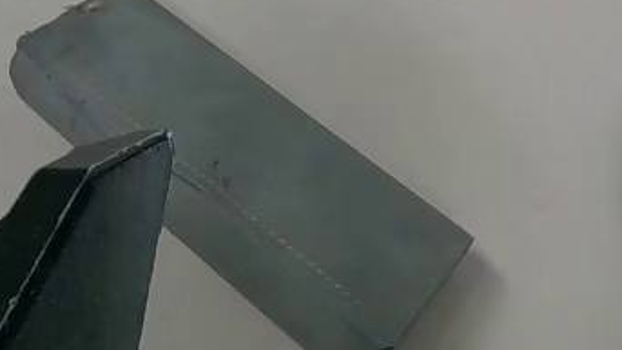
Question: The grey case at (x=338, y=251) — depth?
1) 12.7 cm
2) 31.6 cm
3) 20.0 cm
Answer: 3) 20.0 cm

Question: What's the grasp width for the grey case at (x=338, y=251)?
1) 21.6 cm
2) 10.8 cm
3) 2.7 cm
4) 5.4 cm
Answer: 4) 5.4 cm

